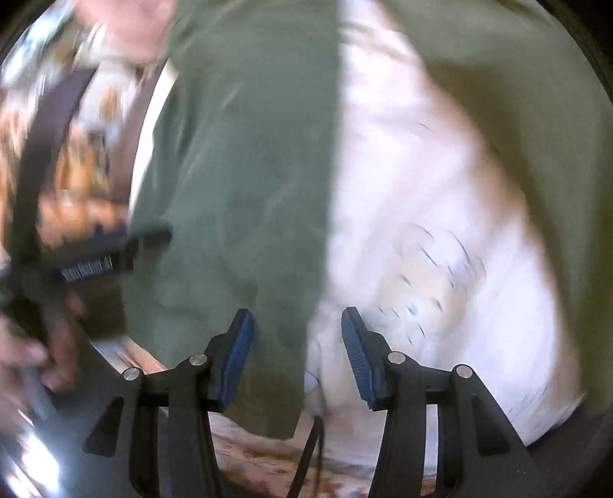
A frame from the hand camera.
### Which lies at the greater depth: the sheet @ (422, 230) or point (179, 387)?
The sheet @ (422, 230).

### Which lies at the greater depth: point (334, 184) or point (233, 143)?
Point (233, 143).

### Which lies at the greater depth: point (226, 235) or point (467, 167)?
Point (226, 235).

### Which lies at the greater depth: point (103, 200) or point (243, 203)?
Point (103, 200).

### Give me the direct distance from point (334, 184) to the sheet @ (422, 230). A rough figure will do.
5 cm.

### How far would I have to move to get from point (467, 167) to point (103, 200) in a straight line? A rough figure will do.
66 cm.

